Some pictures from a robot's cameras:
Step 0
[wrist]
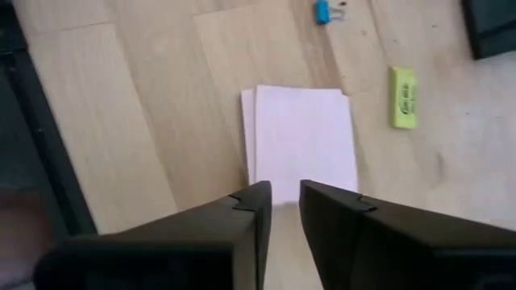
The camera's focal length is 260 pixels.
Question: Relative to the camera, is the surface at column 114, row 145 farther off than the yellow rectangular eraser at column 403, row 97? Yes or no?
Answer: no

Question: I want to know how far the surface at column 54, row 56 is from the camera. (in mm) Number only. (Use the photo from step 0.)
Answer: 143

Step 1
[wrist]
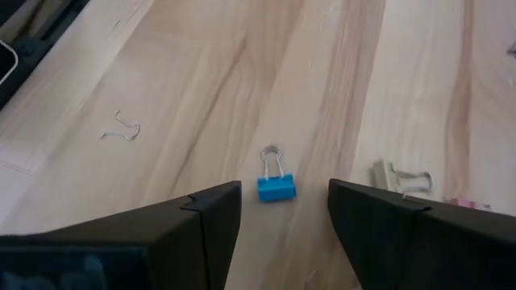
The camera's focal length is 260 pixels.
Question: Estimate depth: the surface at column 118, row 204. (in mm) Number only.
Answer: 115

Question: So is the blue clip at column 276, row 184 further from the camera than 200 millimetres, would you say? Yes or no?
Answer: no

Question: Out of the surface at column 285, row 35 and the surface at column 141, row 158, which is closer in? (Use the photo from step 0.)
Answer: surface at column 141, row 158

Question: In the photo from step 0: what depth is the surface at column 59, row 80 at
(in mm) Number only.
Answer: 144

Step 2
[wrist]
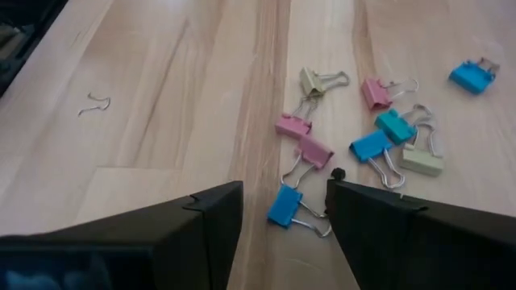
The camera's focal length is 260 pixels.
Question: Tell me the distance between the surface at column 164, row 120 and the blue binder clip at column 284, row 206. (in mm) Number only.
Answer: 72

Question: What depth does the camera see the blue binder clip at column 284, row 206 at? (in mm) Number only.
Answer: 101

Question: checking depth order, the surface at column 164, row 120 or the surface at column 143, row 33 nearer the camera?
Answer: surface at column 164, row 120

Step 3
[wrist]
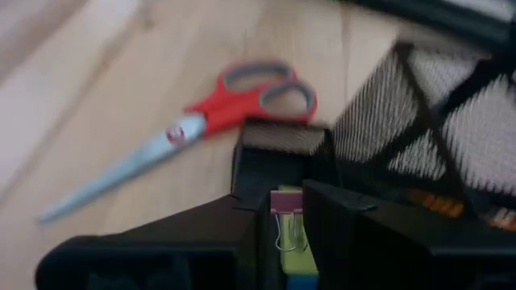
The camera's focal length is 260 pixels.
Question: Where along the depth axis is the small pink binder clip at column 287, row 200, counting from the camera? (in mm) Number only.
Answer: 92

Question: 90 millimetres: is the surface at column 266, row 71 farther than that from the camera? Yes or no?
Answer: yes

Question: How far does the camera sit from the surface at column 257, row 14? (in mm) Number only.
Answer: 270

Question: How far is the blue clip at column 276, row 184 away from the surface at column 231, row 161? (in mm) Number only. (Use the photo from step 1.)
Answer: 24

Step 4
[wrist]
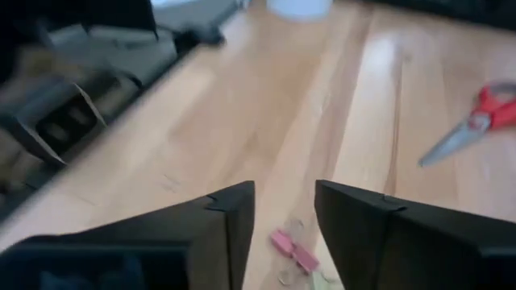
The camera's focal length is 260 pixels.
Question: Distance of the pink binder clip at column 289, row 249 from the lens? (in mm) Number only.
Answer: 165

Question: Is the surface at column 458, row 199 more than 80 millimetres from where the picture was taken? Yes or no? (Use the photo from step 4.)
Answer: yes

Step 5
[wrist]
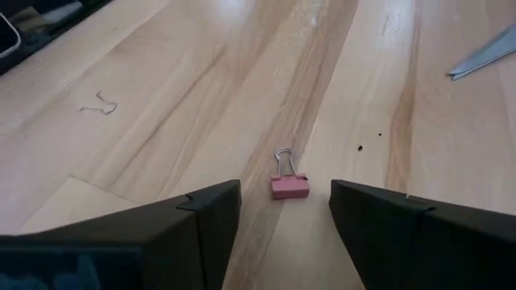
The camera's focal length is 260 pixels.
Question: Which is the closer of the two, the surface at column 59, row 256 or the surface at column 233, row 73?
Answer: surface at column 59, row 256

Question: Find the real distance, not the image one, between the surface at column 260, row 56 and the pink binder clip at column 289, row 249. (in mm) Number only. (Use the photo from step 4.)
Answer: 221

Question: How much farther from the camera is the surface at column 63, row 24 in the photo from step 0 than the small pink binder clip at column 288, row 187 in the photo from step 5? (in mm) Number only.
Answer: 60

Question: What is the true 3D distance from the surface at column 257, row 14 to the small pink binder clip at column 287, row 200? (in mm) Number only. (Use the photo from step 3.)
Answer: 237

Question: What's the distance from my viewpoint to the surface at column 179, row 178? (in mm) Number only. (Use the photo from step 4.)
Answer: 193

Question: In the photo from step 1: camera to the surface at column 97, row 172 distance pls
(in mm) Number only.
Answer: 122

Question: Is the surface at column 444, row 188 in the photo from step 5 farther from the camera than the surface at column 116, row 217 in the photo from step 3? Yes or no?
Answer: no

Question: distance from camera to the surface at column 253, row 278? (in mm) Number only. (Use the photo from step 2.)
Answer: 93

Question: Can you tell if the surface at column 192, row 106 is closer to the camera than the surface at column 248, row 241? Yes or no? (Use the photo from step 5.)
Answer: no

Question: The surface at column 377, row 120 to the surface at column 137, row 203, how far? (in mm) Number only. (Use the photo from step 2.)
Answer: 109

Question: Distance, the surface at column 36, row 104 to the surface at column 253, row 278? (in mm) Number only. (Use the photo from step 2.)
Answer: 147

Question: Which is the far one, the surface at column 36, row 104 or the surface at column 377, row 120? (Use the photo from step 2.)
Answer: surface at column 36, row 104

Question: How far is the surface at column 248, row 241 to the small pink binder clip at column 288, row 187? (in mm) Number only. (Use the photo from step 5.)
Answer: 21

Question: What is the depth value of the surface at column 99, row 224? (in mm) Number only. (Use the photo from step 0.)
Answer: 147

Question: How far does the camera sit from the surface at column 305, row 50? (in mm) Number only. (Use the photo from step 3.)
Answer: 254

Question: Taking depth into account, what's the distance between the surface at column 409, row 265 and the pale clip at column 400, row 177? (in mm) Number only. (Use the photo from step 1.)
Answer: 55

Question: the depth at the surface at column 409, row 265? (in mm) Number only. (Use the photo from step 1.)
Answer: 64

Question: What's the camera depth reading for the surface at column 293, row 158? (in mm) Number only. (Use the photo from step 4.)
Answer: 211

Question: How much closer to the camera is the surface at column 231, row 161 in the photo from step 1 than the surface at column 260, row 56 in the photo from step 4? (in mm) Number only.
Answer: 186

